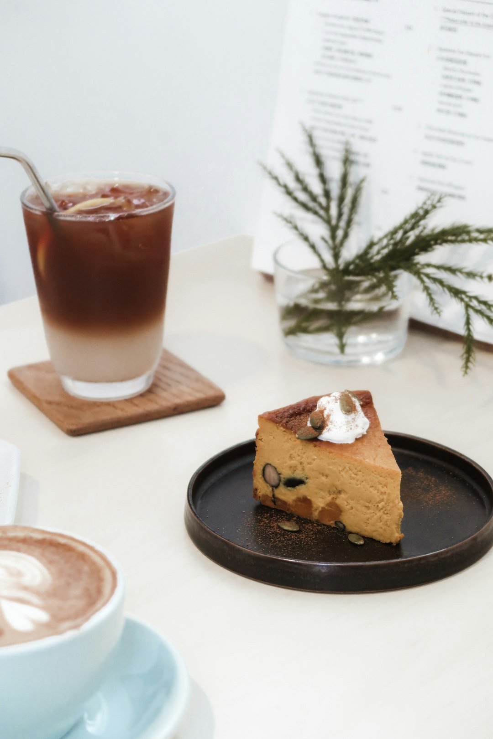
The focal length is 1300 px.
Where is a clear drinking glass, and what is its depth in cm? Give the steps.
Location: (102, 280)
Edge pixels: (102, 171), (105, 400)
Size in pixels = √((105 − 102)² + (400 − 171)²) = 229 px
Actual size ≈ 12.4 cm
Depth = focal length × actual size ÷ size in pixels = 1300 × 12.4 ÷ 229 = 70.4 cm
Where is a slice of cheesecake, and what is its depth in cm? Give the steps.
Location: (329, 468)
Edge pixels: (259, 425), (401, 514)
Size in pixels = √((401 − 259)² + (514 − 425)²) = 168 px
Actual size ≈ 7.9 cm
Depth = focal length × actual size ÷ size in pixels = 1300 × 7.9 ÷ 168 = 61.1 cm
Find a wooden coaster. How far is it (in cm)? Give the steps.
Location: (117, 413)
Edge pixels: (28, 398), (223, 394)
Size in pixels = √((223 − 28)² + (398 − 394)²) = 195 px
Actual size ≈ 10.9 cm
Depth = focal length × actual size ÷ size in pixels = 1300 × 10.9 ÷ 195 = 72.7 cm
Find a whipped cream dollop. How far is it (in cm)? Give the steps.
Location: (341, 418)
Edge pixels: (332, 393), (351, 443)
Size in pixels = √((351 − 332)² + (443 − 393)²) = 53 px
Actual size ≈ 2.6 cm
Depth = focal length × actual size ÷ size in pixels = 1300 × 2.6 ÷ 53 = 63.8 cm
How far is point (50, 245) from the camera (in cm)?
68.9
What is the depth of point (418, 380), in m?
0.771
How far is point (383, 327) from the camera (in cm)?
79.3
